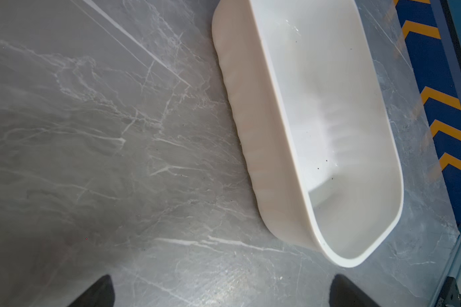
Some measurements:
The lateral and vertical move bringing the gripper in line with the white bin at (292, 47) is 7.7 centimeters right and 8.2 centimeters up.
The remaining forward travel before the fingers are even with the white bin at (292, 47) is 23.1 centimeters.
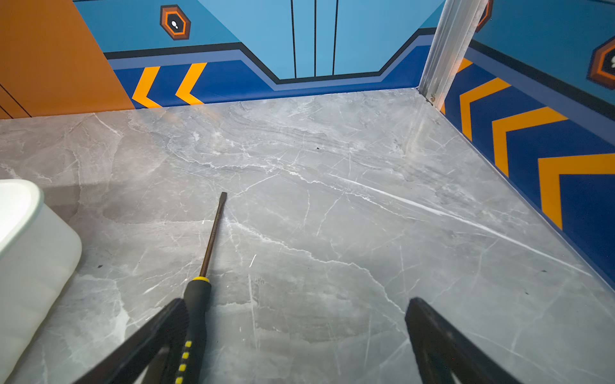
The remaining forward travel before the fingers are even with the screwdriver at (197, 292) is 4.9 centimeters.
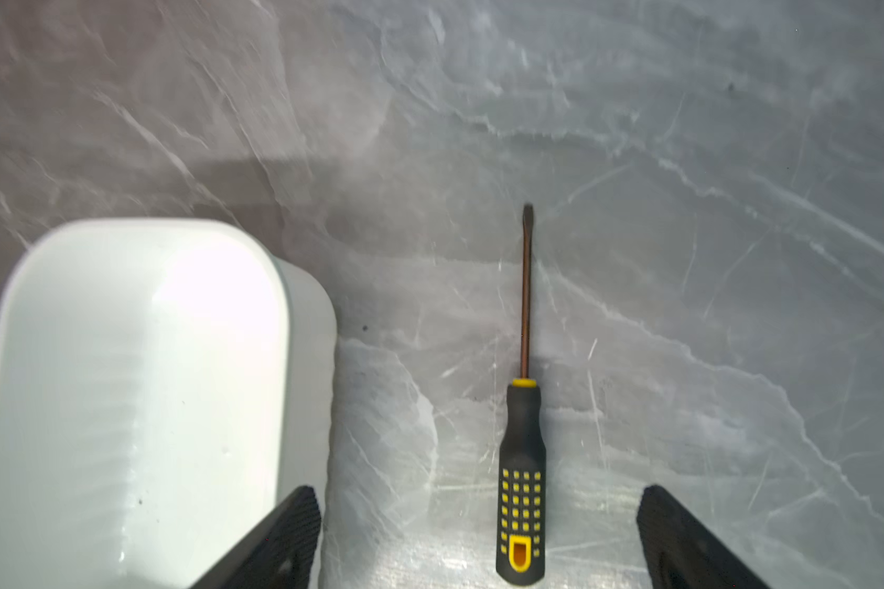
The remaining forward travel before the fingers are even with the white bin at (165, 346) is 13.9 centimeters.
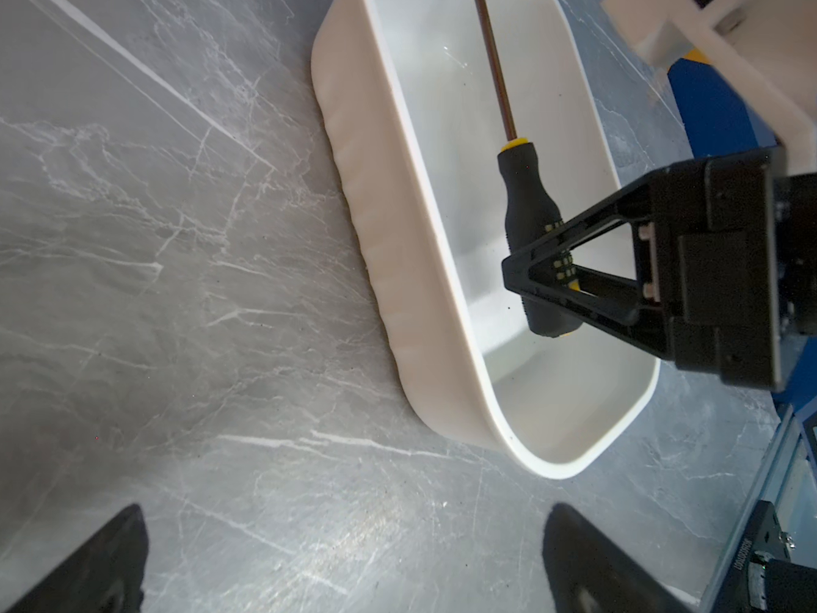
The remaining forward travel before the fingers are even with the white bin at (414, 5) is 21.2 centimeters.
